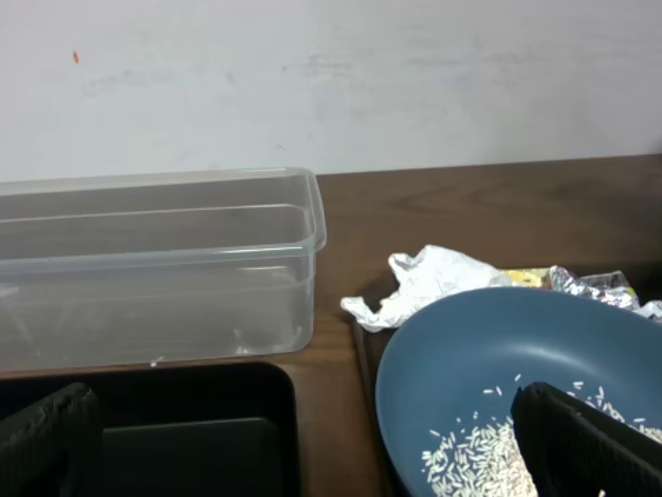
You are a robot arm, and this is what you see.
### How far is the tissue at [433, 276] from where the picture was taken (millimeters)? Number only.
370

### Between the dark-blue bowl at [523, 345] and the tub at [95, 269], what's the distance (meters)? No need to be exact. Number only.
0.29

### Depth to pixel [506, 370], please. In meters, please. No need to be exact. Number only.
0.31

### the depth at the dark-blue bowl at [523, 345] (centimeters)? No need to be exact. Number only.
32

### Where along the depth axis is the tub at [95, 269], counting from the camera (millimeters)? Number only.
268

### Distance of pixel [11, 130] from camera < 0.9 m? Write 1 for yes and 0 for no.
1

